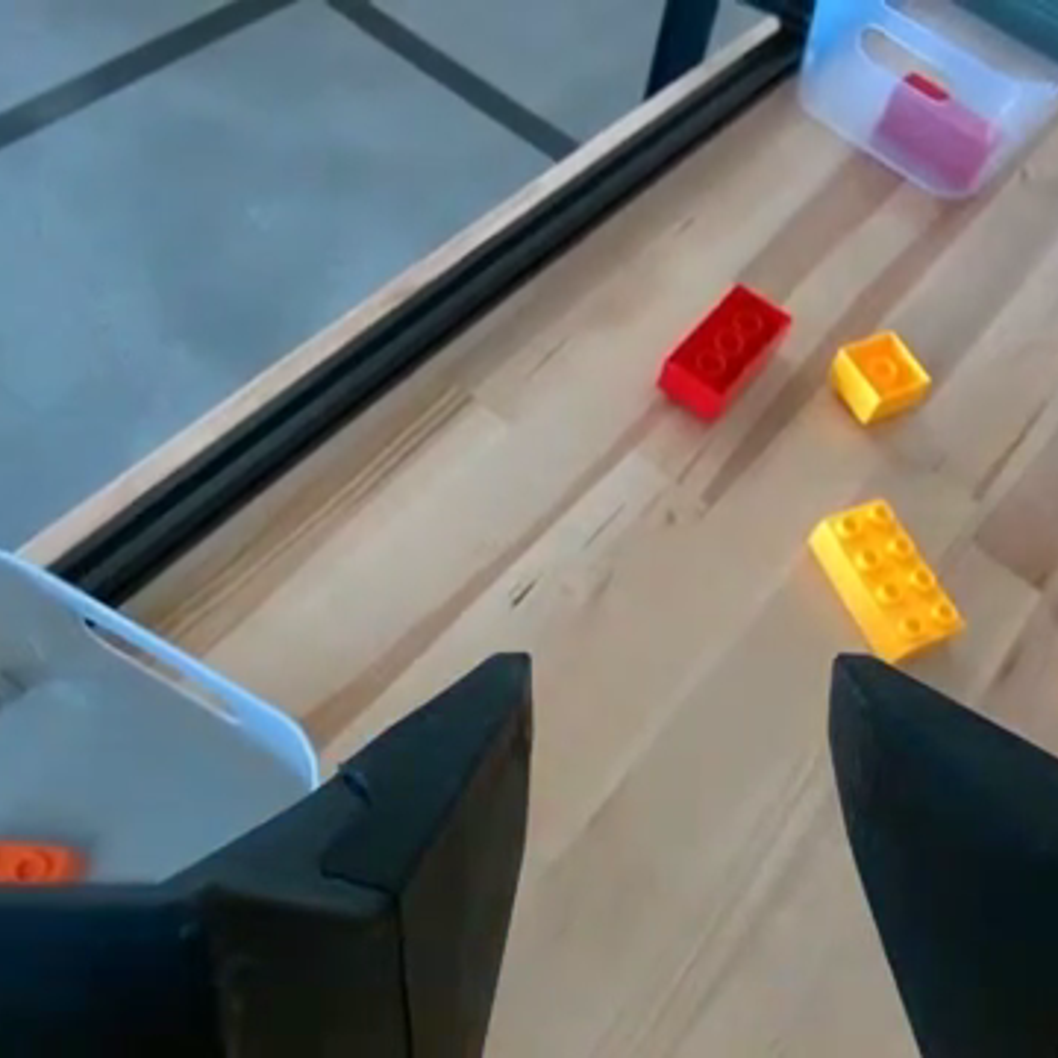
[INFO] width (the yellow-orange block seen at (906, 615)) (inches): 1.5
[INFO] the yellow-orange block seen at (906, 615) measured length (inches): 2.5
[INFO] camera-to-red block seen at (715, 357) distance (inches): 16.9
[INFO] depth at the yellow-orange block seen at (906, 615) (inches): 15.0
